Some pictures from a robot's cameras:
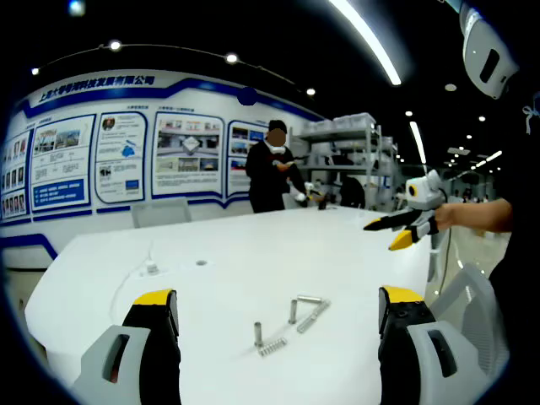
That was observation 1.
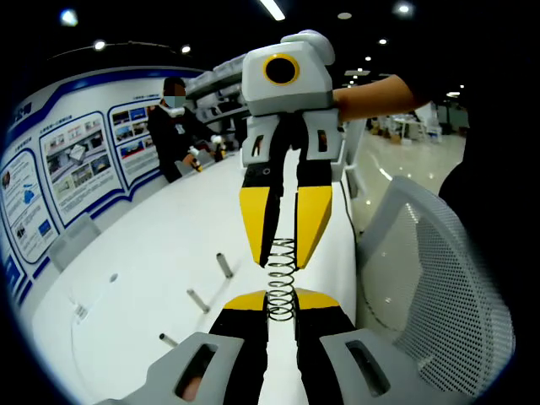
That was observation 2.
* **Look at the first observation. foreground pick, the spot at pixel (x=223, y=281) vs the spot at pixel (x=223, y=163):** the spot at pixel (x=223, y=281)
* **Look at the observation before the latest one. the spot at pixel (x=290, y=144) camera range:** 119.8 inches
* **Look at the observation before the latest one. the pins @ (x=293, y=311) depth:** 11.7 inches
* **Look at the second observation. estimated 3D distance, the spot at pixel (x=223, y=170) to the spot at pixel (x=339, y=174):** 43.8 inches
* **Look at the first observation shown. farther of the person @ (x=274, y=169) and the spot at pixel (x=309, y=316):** the person @ (x=274, y=169)
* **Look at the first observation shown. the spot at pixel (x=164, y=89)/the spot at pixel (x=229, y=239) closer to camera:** the spot at pixel (x=229, y=239)
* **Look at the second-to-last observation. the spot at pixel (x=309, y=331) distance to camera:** 10.9 inches
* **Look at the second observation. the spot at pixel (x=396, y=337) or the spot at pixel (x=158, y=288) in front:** the spot at pixel (x=396, y=337)
